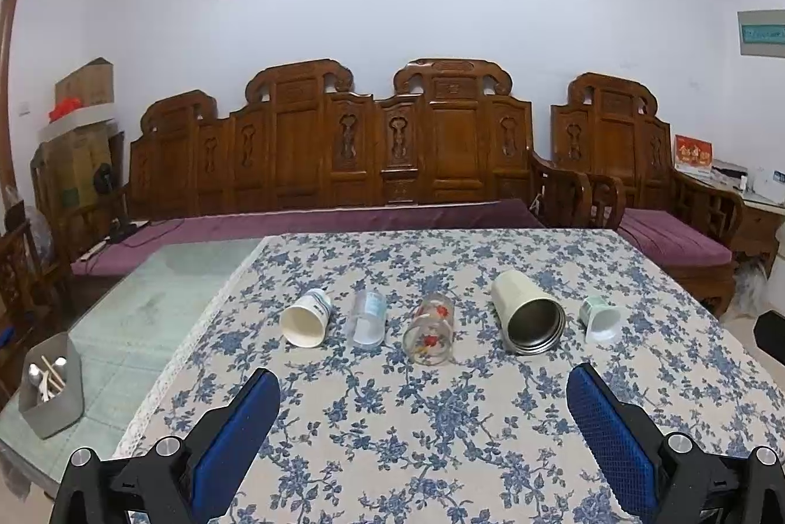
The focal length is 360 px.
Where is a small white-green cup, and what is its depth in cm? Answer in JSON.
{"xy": [600, 320], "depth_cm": 49.8}
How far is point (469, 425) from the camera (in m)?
0.383
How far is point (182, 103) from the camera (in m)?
1.382
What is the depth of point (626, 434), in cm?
7.4
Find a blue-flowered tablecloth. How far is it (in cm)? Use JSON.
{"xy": [425, 426], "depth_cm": 38.3}
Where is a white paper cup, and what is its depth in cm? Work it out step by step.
Position in the image: (306, 318)
Edges: (294, 301), (323, 340)
Size in the image = √((323 - 294)² + (340 - 301)²) = 49 px
True size ≈ 7.1 cm
Distance from the camera = focal length × true size / size in the image = 360 × 7.1 / 49 = 52.2 cm
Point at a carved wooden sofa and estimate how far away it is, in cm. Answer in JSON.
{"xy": [367, 163], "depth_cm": 150.3}
